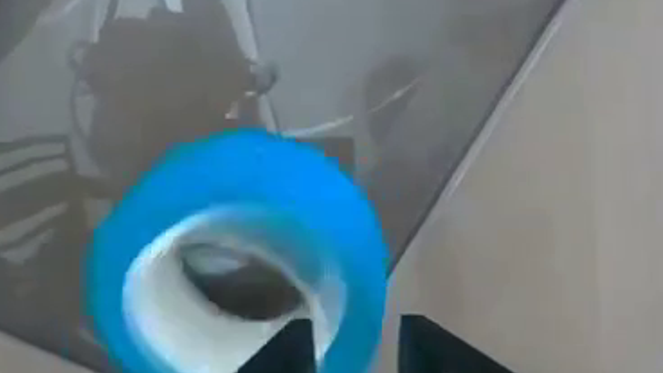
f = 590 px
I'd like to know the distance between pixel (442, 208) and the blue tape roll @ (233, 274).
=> It's about 2.5 inches.
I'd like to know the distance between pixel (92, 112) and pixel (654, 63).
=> It's about 6.5 inches.
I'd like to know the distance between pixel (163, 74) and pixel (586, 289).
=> It's about 5.7 inches.
